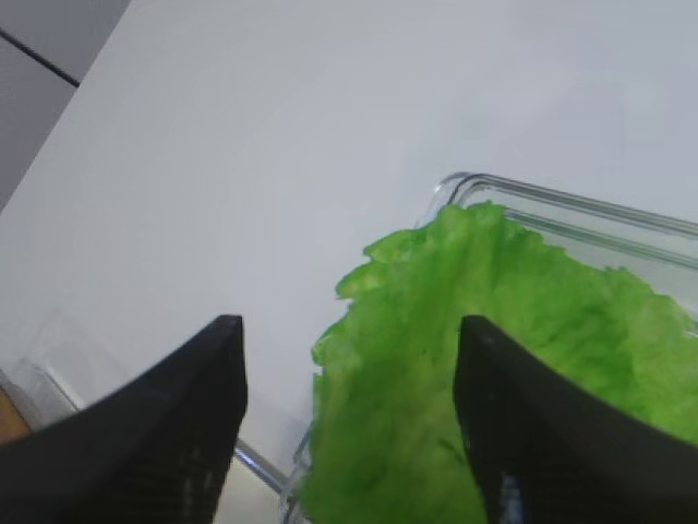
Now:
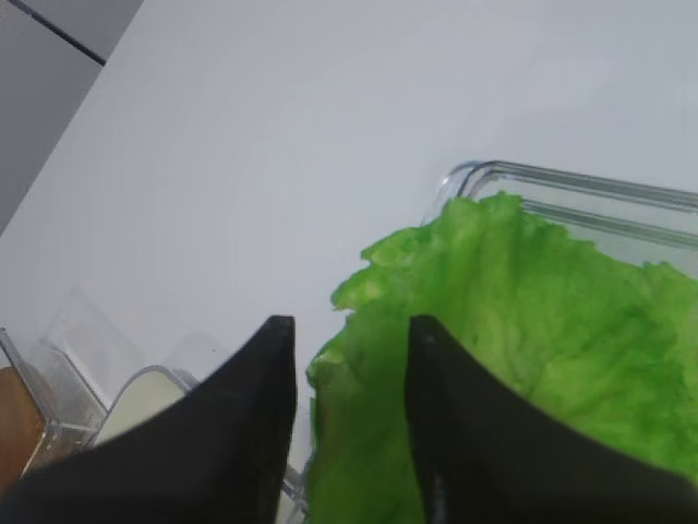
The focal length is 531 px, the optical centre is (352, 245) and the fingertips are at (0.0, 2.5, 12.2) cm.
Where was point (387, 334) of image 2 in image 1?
[384, 318]
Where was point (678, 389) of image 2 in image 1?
[628, 376]
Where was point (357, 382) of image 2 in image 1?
[357, 359]
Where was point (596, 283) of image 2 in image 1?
[563, 283]
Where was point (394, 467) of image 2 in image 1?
[384, 435]
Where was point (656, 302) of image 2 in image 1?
[613, 302]
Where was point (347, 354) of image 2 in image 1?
[348, 335]
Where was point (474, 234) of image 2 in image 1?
[463, 236]
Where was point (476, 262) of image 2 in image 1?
[462, 261]
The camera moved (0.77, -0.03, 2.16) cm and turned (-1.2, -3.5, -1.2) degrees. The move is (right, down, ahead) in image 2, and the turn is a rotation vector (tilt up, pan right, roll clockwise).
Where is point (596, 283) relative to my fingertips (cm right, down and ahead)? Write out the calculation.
Same point in image 1: (563, 283)
Lens distortion: small
Without the rotation = (563, 283) rotated by (1.2, 3.5, 1.2) degrees = (600, 278)
Parallax in y = 278 − 283 = -5 px, too small to triangulate
Depth ≈ 15.8 cm
Right of the camera = (x − centre x) × depth ÷ focal length = (596 − 352) × 15.8 ÷ 531 = 7.3 cm
Down from the camera = (y − centre y) × depth ÷ focal length = (283 − 245) × 15.8 ÷ 531 = 1.1 cm
Offset = (right, down, depth) − fingertips = (7.3, 1.1, 15.8) − (0.0, 2.5, 12.2) = (7.3, -1.4, 3.6) cm
Between the fingers? no
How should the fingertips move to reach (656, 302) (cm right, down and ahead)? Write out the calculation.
Same point in image 1: (613, 302)
Lens distortion: small, but the parallax is too slight for a reliable depth
Depth ≈ 15.4 cm
Right of the camera = (x − centre x) × depth ÷ focal length = (656 − 352) × 15.4 ÷ 531 = 8.8 cm
Down from the camera = (y − centre y) × depth ÷ focal length = (302 − 245) × 15.4 ÷ 531 = 1.7 cm
Offset = (right, down, depth) − fingertips = (8.8, 1.7, 15.4) − (0.0, 2.5, 12.2) = (8.8, -0.8, 3.2) cm
Between the fingers? no
